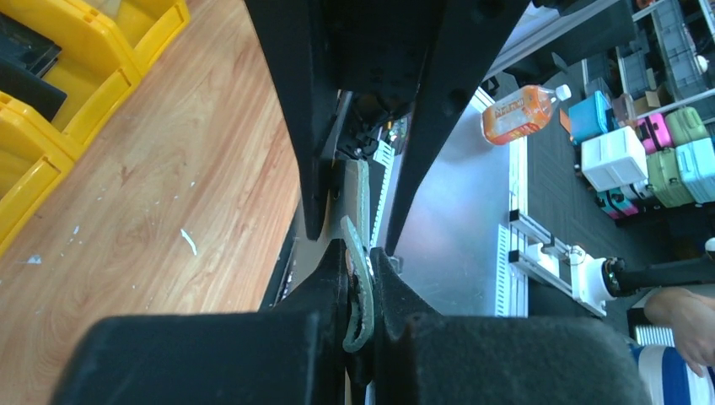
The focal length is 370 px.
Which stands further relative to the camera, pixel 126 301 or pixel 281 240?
pixel 281 240

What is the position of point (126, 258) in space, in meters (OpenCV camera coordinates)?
(-0.252, 0.055, 0.382)

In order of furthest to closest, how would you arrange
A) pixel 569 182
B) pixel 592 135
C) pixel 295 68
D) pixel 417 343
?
pixel 592 135, pixel 569 182, pixel 295 68, pixel 417 343

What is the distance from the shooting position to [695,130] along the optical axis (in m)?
3.440

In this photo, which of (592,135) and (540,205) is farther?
(592,135)

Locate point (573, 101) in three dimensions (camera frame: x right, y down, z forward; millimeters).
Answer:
(2413, -1202, 4150)

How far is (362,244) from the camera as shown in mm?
131

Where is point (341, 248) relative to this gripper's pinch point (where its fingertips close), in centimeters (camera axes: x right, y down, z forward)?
(-0.8, -0.3, -1.3)

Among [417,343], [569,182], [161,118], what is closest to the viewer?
[417,343]

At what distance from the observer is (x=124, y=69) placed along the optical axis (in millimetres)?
385

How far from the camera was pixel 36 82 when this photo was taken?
344 millimetres

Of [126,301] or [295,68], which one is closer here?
[295,68]

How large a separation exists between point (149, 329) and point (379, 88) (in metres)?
0.151

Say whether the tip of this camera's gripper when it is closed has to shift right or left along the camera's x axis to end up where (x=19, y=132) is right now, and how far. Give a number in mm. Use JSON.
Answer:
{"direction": "left", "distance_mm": 286}

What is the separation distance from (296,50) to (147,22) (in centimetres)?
46.8

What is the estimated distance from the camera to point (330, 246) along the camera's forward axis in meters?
0.139

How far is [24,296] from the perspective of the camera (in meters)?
0.327

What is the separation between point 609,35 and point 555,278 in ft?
6.435

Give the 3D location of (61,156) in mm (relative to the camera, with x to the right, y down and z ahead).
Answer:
(-282, -47, 336)

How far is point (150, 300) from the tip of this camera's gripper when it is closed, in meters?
0.339

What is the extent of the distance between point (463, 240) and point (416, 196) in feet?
0.487

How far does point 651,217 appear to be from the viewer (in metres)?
3.860

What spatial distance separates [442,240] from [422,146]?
1.969 ft

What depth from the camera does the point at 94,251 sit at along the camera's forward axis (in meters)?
0.367

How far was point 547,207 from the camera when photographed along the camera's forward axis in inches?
118.87

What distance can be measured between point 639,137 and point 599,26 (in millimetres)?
2241

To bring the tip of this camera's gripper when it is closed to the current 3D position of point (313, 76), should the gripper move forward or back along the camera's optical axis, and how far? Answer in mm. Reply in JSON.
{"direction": "back", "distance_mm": 28}
